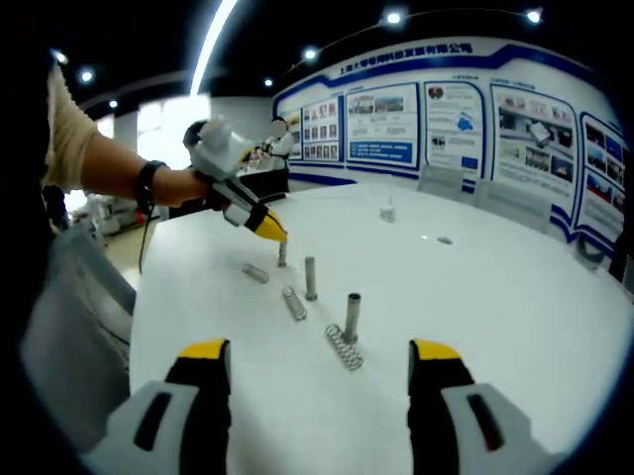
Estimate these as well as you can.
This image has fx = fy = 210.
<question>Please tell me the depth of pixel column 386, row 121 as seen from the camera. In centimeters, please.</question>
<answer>About 212.0 centimeters</answer>
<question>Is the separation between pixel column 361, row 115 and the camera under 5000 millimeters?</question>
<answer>Yes</answer>
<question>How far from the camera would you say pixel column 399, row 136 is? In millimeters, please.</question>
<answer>About 2061 millimeters</answer>
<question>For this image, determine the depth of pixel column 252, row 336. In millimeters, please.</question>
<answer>About 199 millimeters</answer>
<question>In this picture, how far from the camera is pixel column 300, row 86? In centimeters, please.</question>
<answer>About 318.0 centimeters</answer>
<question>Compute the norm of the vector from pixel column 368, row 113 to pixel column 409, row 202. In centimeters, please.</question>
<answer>About 219.8 centimeters</answer>
